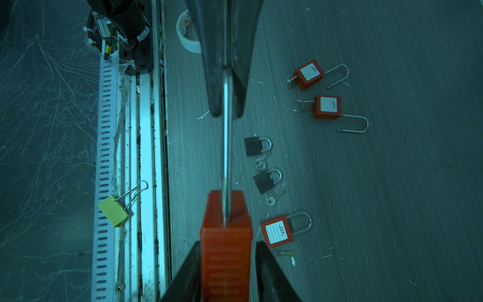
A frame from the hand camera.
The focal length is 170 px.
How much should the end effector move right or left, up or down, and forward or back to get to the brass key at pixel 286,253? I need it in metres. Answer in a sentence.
The hand-frame displacement from the fingertips to the brass key at pixel 286,253 is 0.098 m right, 0.188 m down and 0.124 m forward.
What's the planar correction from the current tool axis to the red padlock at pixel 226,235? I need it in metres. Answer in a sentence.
To point right at the red padlock at pixel 226,235, I need to shift 0.001 m left and 0.031 m up.
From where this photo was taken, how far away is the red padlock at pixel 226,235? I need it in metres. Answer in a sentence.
From where the picture was taken, the red padlock at pixel 226,235 is about 0.066 m away.
